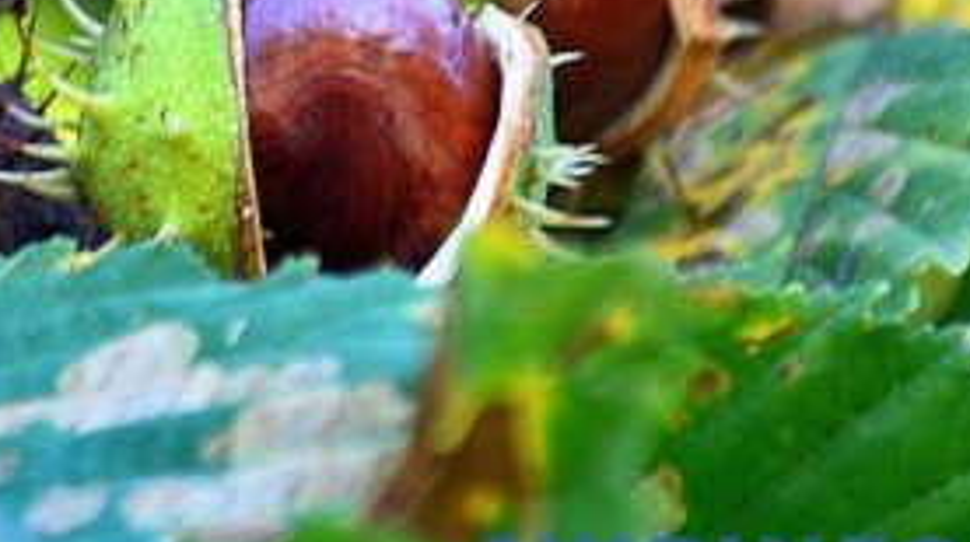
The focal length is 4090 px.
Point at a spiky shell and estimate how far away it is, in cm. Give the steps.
Pixel: (204, 106)
Edges: (64, 85), (590, 162)
Span in the image = √((590 − 64)² + (162 − 85)²) = 532 px
Physical span ≈ 5.4 cm
Distance from the camera = focal length × physical span / span in the image = 4090 × 5.4 / 532 = 41.5 cm
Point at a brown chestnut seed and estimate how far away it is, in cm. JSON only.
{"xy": [362, 106], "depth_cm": 41.4}
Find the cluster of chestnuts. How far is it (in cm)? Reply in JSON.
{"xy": [239, 22], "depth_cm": 41.9}
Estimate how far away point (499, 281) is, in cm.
33.3
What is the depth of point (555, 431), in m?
0.33
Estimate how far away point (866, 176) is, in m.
0.47
